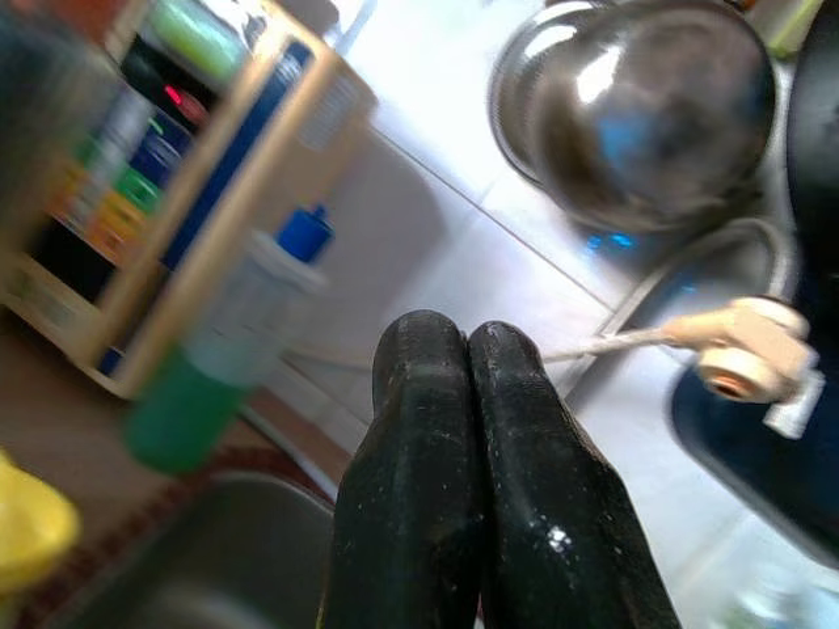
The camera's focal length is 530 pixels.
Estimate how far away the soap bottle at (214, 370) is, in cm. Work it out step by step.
Actual size ≈ 20.6 cm
Endpoints: (149, 465), (324, 210)
Apparent size = √((324 − 149)² + (465 − 210)²) = 309 px
Distance = focal length × actual size ÷ apparent size = 530 × 20.6 ÷ 309 = 35.3 cm
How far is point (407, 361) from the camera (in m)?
0.081
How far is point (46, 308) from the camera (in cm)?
34.8
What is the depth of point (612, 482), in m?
0.064
